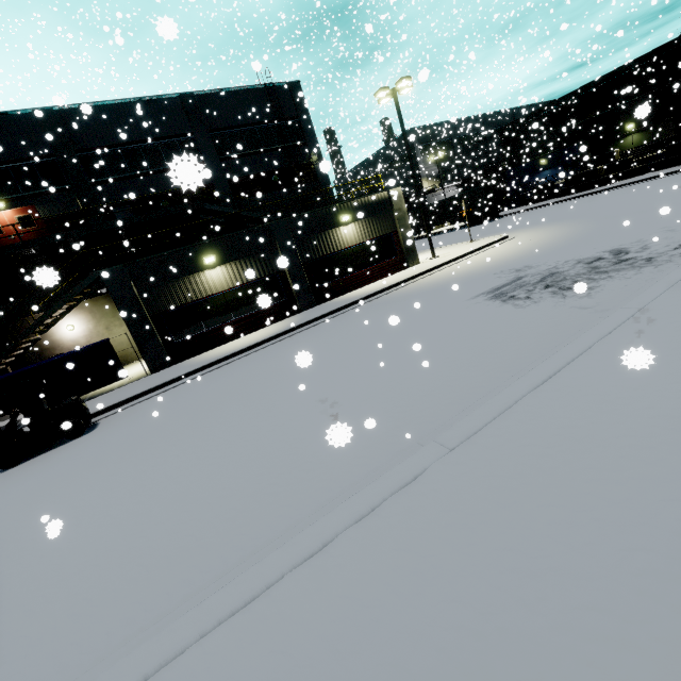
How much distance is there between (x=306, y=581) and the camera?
3.22 m

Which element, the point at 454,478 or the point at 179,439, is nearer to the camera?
the point at 454,478

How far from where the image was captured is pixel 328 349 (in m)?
11.3

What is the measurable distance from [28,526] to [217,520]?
4.62 m

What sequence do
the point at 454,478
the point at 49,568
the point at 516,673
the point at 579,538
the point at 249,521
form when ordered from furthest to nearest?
the point at 49,568
the point at 249,521
the point at 454,478
the point at 579,538
the point at 516,673

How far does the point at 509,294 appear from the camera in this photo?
10.7 metres

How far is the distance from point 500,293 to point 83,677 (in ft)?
39.1

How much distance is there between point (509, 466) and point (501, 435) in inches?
22.4

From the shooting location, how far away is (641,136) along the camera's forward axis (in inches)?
1232

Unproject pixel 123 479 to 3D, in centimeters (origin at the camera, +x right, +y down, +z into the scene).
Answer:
(-451, 289, 709)

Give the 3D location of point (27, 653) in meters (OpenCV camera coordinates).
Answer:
(-3.49, 3.49, 3.79)

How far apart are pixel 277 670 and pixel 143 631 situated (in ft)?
6.03

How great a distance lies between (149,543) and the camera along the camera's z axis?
490 centimetres

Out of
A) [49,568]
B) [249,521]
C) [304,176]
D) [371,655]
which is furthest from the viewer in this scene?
[304,176]

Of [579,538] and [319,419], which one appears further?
[319,419]

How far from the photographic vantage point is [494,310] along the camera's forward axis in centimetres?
970

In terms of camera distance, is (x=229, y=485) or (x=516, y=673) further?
(x=229, y=485)

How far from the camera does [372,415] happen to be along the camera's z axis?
247 inches

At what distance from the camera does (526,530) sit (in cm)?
301

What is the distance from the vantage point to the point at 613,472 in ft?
10.7

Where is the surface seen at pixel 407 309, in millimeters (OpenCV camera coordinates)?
(2542, -1200, 13016)

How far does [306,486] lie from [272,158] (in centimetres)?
2627

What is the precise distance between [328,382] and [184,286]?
1119 centimetres
